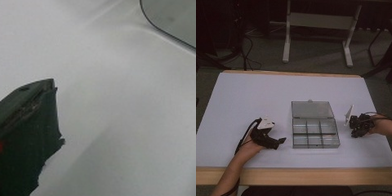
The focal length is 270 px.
Next: depth of pixel x=152, y=61 minus depth of pixel x=19, y=152. Round it. Tell me briefly. -> Pixel x=152, y=61 is farther by 3in.
I want to know how far pixel x=162, y=140 is from the camera. Round it. Tell me briefly. -> Estimated at 5in.
I want the one farther from the camera, pixel x=30, y=85 or pixel x=11, y=54. Tell me briefly. -> Pixel x=11, y=54, I'd say.
What's the camera's distance to pixel x=96, y=8? Round it. Tell me briefly. -> Estimated at 7in.
